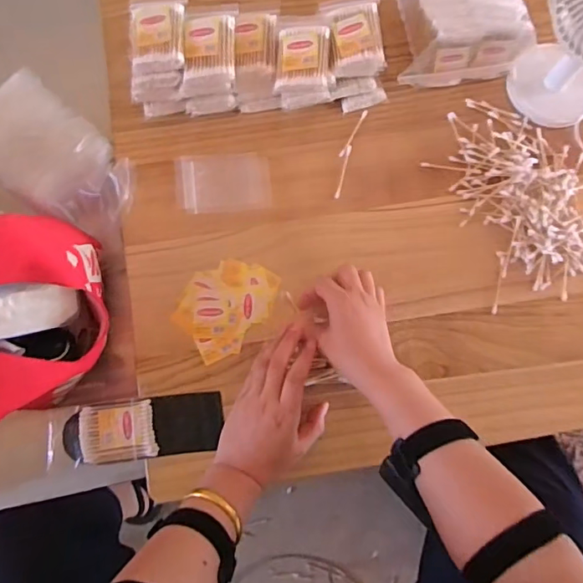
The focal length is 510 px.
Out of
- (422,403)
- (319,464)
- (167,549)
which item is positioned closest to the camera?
(167,549)

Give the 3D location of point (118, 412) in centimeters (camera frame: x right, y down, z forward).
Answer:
(-18.9, 13.2, 54.7)

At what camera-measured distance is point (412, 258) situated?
2.024 feet

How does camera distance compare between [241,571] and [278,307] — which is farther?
[241,571]

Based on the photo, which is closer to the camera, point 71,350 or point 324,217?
point 71,350

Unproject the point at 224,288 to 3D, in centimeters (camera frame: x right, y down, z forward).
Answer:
(-7.7, -0.3, 58.2)

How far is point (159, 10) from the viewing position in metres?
0.558

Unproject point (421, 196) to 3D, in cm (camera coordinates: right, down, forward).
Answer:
(16.0, -11.6, 62.8)

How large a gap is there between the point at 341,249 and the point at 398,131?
0.173 metres

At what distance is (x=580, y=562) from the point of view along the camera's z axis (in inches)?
13.65

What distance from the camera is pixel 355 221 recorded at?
2.044ft

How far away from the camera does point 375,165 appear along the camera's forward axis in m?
0.637

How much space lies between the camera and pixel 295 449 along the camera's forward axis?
529 mm

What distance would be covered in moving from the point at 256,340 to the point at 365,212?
207mm

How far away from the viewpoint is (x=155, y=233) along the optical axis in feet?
1.924

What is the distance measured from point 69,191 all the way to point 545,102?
61.0cm

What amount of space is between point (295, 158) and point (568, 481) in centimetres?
47.1

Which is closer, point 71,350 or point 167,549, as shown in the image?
point 167,549

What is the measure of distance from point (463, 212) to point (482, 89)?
17.7 centimetres

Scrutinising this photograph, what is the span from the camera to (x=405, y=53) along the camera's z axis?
67.1cm

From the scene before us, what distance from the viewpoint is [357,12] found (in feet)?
1.904

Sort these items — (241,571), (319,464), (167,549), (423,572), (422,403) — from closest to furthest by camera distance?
(167,549), (422,403), (319,464), (423,572), (241,571)

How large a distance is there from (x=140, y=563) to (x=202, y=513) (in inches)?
2.57
